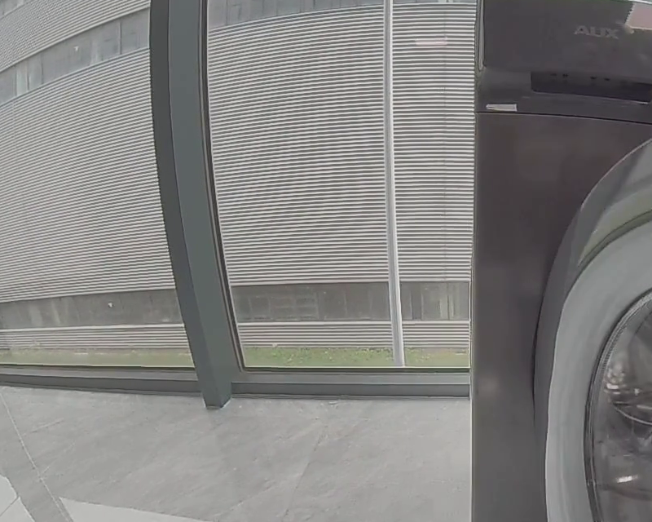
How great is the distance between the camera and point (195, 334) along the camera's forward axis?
1.288m

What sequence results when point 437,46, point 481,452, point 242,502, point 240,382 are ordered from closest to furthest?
1. point 481,452
2. point 242,502
3. point 437,46
4. point 240,382

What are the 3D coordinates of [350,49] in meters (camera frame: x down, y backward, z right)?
(-0.560, -1.116, 0.038)

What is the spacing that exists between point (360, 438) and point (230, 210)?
0.757 meters

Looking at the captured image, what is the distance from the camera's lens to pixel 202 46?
123.4 cm

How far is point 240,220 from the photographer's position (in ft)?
4.347

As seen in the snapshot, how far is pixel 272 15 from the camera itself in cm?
116.2

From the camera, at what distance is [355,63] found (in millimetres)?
1120

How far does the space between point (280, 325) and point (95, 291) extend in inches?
28.08

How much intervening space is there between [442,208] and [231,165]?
2.029 feet

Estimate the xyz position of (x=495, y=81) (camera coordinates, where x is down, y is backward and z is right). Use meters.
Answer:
(-0.170, -0.362, 0.143)

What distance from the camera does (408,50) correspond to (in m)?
1.067

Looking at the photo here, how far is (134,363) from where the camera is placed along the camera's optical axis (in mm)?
1563

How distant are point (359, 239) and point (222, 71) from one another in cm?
62.5

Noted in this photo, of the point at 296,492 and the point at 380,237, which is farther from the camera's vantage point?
the point at 380,237

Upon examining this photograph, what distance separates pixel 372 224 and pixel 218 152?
0.500 metres

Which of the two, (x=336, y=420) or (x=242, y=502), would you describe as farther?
(x=336, y=420)

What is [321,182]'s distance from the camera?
122.0 cm

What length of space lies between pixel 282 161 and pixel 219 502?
0.885 m

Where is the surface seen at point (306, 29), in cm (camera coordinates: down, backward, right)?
(-62.1, -114.1, -8.1)

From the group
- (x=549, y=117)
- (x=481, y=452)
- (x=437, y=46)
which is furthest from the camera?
(x=437, y=46)

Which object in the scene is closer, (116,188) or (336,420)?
(336,420)

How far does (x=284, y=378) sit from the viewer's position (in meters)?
1.346
